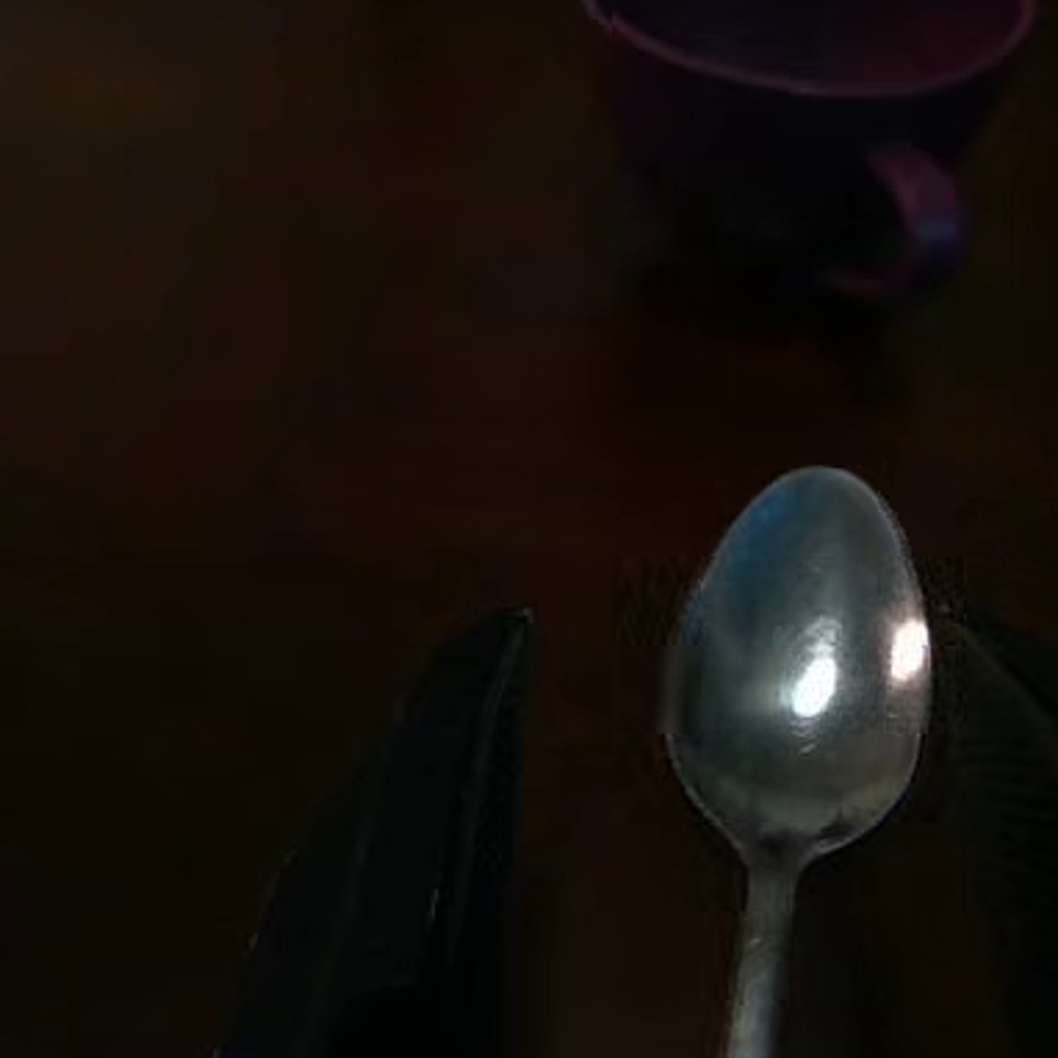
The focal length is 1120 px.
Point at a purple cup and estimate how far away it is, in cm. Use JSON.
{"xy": [807, 48], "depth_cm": 27.1}
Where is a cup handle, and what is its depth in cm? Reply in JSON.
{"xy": [923, 192], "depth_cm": 21.5}
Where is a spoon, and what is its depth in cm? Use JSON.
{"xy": [799, 657], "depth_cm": 15.1}
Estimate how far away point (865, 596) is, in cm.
15.4
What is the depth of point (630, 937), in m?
0.160
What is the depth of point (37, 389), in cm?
24.7
